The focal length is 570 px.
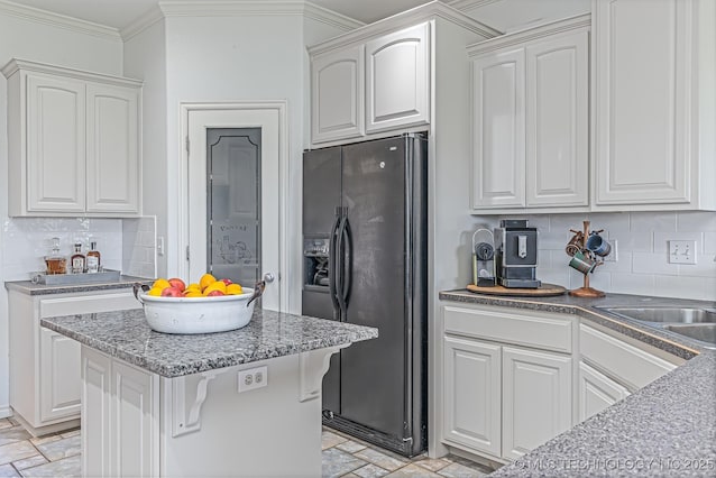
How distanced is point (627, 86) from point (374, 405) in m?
2.09

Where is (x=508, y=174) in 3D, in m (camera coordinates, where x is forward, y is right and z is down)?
(3.15, 0.83, -0.36)

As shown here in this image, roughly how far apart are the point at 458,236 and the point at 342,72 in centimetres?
127

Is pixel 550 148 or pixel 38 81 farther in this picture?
pixel 38 81

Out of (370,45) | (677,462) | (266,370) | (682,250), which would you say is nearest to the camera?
(677,462)

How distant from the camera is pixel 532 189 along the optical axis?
3062mm

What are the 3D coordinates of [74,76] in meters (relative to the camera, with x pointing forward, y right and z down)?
(3.76, -1.86, -1.07)

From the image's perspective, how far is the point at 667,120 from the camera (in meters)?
2.52

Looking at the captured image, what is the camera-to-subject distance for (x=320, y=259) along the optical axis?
3.60m

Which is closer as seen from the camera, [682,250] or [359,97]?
[682,250]

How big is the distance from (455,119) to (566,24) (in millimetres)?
728

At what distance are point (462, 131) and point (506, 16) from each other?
867mm

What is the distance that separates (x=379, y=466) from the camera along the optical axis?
300 centimetres

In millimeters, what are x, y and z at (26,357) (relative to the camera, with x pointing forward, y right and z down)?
(3522, -2043, 730)

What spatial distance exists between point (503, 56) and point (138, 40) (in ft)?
8.49

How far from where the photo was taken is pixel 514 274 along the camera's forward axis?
305 centimetres

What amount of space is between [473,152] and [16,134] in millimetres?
2900

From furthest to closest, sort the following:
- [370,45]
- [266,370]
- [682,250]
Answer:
[370,45] → [682,250] → [266,370]

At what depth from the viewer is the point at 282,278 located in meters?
3.74

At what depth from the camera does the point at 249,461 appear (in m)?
2.03

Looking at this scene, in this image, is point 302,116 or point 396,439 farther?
point 302,116

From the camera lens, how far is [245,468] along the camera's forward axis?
6.63ft

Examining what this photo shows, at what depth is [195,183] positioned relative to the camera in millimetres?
3808
